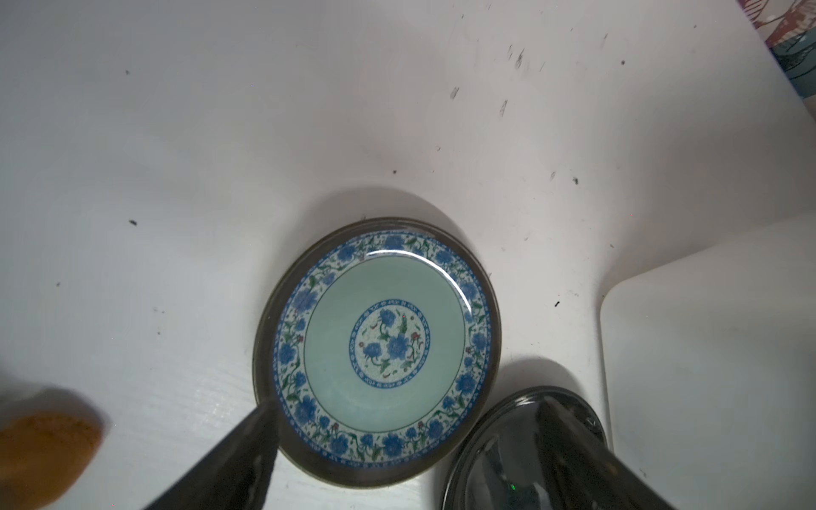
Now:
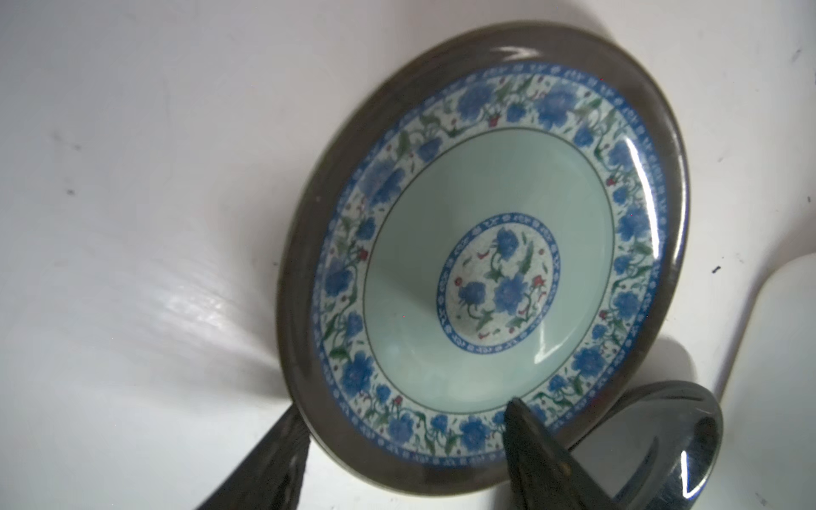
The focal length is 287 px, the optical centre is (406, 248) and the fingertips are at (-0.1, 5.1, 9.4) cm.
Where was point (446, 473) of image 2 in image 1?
[373, 473]
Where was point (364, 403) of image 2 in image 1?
[311, 429]
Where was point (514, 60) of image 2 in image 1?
[359, 234]
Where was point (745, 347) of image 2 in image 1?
[606, 355]
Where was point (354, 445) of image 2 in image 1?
[306, 455]
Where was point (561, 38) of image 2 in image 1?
[378, 222]
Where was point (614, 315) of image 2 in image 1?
[474, 349]
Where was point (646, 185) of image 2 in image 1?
[463, 270]
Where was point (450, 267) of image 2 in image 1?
[354, 337]
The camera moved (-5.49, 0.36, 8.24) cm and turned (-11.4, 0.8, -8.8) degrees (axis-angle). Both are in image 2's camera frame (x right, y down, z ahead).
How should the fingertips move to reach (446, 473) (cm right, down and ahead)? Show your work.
In image 1: (373, 473)
Lens distortion: small
Corrected for the turn = (373, 473) rotated by (11.4, -0.8, 8.8) degrees = (347, 386)
Shift in x = 347 - 446 = -99 px
Pixels from centre = 347 - 406 = -59 px
Depth = (focal length · move right - pixels from centre · move ahead) / shift = (287 · (-5.49) - (-59) · 8.24) / (-99) = (-1575.63 - (-486.16)) / (-99) = -1089.47 / (-99) = 11.0 cm
Right of the camera ≈ 1.5 cm
Down from the camera ≈ 8.1 cm
Offset = (right, down, depth) - fingertips = (1.5, 8.1, 11.0) - (-0.1, 5.1, 9.4) = (1.6, 3.0, 1.6) cm
If I closed now, would that point be between the fingertips? no
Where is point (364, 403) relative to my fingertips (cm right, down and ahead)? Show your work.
In image 1: (311, 429)
Lens distortion: small
Corrected for the turn = (311, 429) rotated by (11.4, -0.8, 8.8) degrees = (295, 343)
Shift in x = 295 - 364 = -69 px
Pixels from centre = 295 - 406 = -111 px
Depth = (focal length · move right - pixels from centre · move ahead) / shift = (287 · (-5.49) - (-111) · 8.24) / (-69) = (-1575.63 - (-914.64)) / (-69) = -660.99 / (-69) = 9.6 cm
Right of the camera ≈ -1.4 cm
Down from the camera ≈ 4.9 cm
Offset = (right, down, depth) - fingertips = (-1.4, 4.9, 9.6) - (-0.1, 5.1, 9.4) = (-1.3, -0.2, 0.2) cm
If I closed now, would that point be between the fingertips? yes
